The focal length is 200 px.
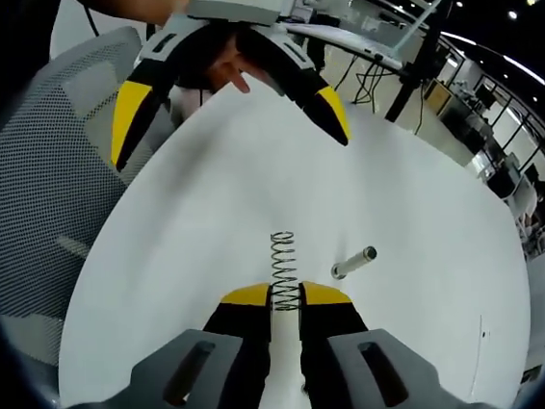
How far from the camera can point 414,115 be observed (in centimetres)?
276.5

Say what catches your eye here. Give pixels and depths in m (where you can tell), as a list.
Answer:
- pin (352, 261): 0.161 m
- spring (282, 269)

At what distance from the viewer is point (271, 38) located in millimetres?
125

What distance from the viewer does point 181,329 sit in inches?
5.28

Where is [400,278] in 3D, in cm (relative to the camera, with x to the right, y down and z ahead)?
(14.9, 8.9, 19.6)

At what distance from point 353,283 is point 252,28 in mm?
254

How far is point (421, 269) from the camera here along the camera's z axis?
0.21 metres

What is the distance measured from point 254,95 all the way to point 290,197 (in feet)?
0.78

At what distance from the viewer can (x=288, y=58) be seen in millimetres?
129

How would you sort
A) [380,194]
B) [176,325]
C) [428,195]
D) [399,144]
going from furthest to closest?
[399,144] → [428,195] → [380,194] → [176,325]

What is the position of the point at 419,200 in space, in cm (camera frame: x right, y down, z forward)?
(24.7, -0.4, 28.1)

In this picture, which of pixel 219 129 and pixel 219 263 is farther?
pixel 219 129

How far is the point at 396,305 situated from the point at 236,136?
296 millimetres

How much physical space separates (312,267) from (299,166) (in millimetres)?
131

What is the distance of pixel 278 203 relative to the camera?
223 mm

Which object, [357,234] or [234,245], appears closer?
[234,245]

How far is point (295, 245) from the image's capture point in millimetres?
199

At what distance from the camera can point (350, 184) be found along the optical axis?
10.36 inches
